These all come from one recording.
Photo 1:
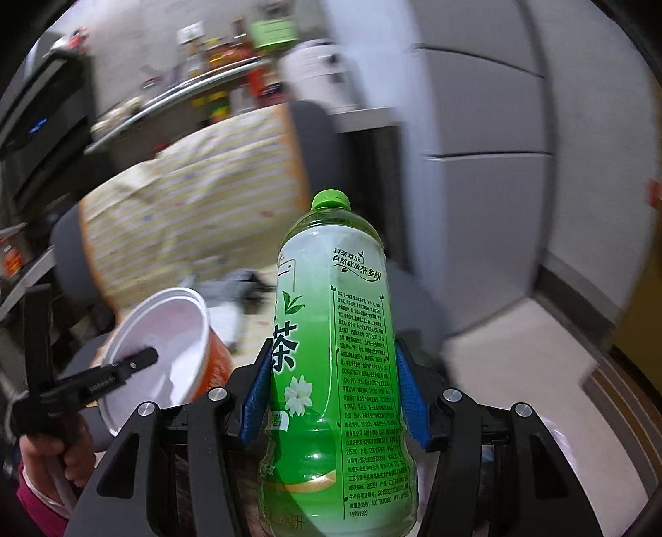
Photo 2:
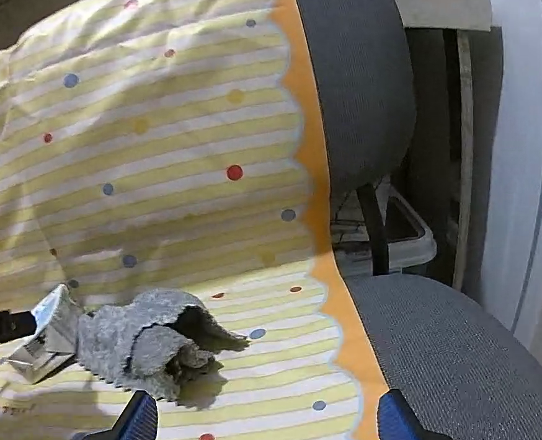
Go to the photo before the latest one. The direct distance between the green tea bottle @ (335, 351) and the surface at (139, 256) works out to 0.601 m.
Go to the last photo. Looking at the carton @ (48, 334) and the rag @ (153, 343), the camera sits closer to the rag.
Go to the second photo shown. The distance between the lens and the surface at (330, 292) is 0.359 m.
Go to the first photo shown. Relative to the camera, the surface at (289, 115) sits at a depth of 0.454 m.
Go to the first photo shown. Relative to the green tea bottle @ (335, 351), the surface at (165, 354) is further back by 0.126 m.
